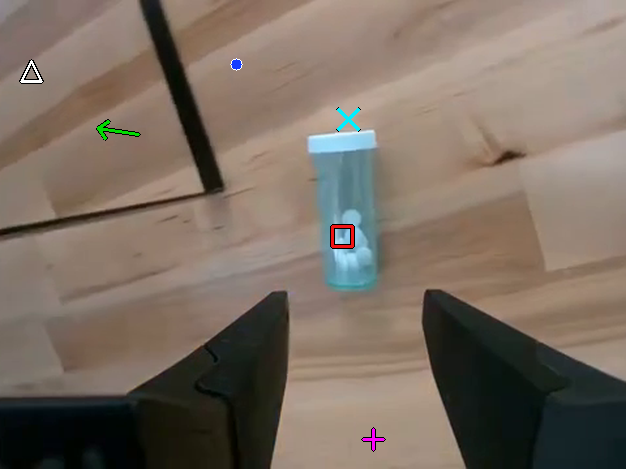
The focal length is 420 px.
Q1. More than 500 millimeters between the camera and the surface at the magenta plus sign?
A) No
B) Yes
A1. A

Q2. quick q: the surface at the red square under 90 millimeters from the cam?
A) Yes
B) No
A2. B

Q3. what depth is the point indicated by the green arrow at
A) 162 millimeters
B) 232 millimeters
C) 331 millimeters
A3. B

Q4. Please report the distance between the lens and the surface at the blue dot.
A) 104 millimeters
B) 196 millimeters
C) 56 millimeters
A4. B

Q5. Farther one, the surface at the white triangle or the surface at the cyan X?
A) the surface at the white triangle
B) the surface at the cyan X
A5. A

